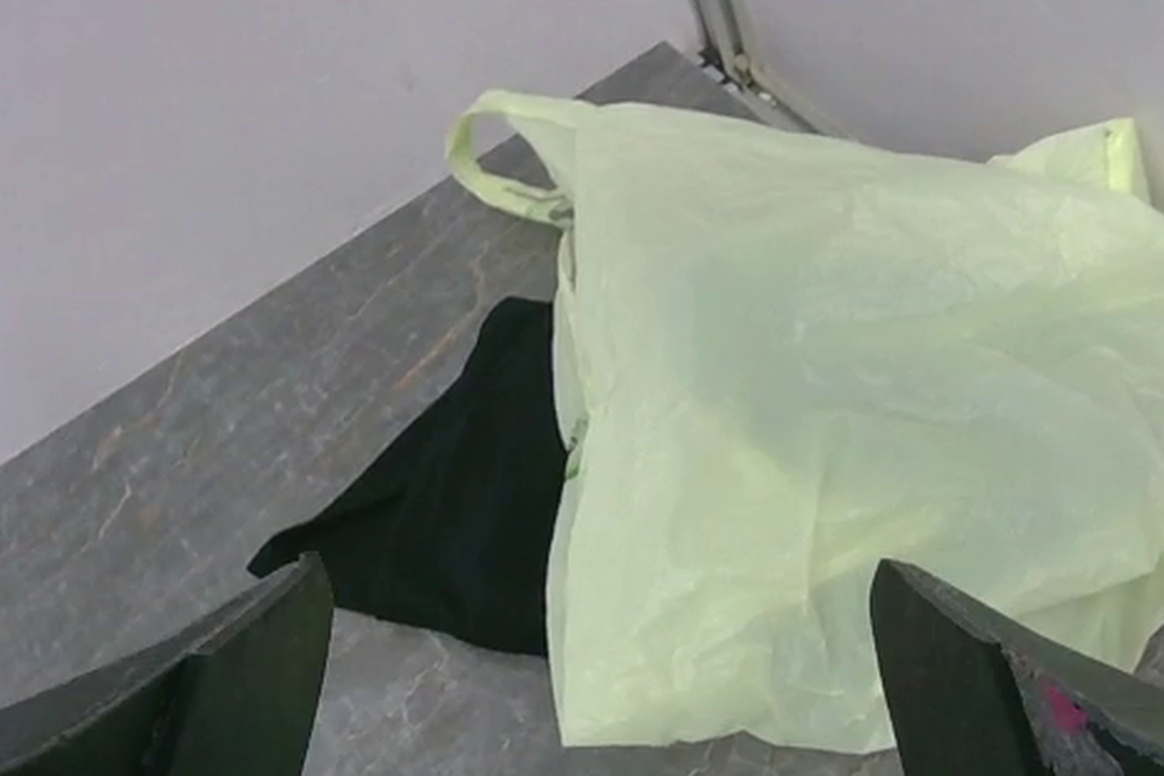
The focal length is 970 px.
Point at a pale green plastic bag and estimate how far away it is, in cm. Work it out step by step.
Position in the image: (843, 357)
Edge pixels: (836, 749), (857, 146)
Size in the image = sqrt((857 - 836)^2 + (749 - 146)^2) = 603 px
Actual size: about 25.2 cm
Distance = focal length * actual size / size in the image = 970 * 25.2 / 603 = 40.5 cm
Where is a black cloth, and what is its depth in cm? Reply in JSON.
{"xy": [431, 542], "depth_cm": 49.2}
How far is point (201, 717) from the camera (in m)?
0.103
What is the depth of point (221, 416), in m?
0.646
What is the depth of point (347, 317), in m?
0.657
